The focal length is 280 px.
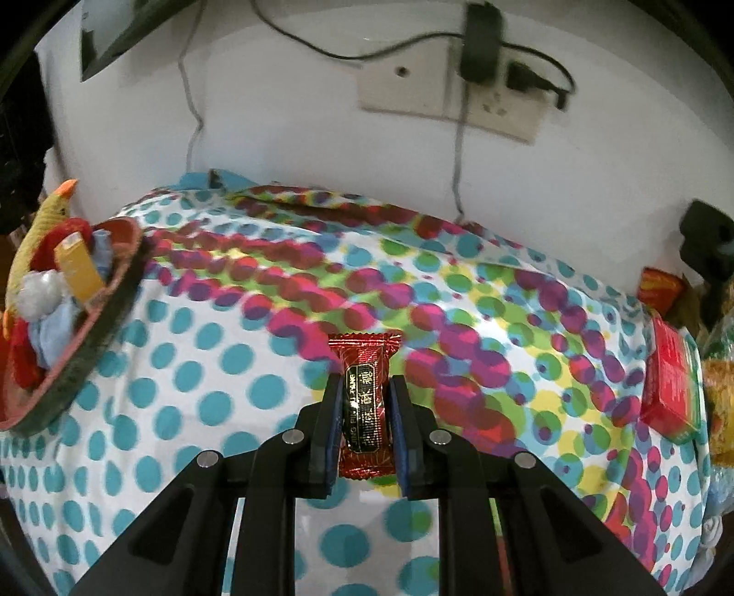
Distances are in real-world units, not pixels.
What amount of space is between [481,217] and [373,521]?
299 millimetres

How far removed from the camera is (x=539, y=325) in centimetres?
21.7

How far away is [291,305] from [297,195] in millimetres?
165

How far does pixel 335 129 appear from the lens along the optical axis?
0.270 metres

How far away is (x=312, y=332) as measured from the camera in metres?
0.204

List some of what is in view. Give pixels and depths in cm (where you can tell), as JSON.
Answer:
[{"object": "red box", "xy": [670, 390]}, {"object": "candy", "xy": [365, 404], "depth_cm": 10.6}]

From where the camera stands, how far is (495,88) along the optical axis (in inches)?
7.14

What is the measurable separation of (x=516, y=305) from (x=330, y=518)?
0.221 m

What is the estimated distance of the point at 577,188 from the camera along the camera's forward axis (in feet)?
0.700

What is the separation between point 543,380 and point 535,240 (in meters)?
0.173

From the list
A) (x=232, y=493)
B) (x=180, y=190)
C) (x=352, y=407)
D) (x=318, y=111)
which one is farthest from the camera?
(x=180, y=190)

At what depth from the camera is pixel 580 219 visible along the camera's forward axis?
23.3 cm

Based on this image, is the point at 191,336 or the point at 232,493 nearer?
the point at 232,493

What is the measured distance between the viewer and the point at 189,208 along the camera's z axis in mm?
332

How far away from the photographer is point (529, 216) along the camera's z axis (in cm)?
26.0

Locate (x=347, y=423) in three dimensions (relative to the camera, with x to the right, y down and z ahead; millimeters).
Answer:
(-8, 43, 103)

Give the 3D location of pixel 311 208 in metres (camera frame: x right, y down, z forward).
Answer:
(-0.068, -0.121, 0.315)

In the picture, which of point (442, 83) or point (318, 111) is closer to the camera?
point (442, 83)
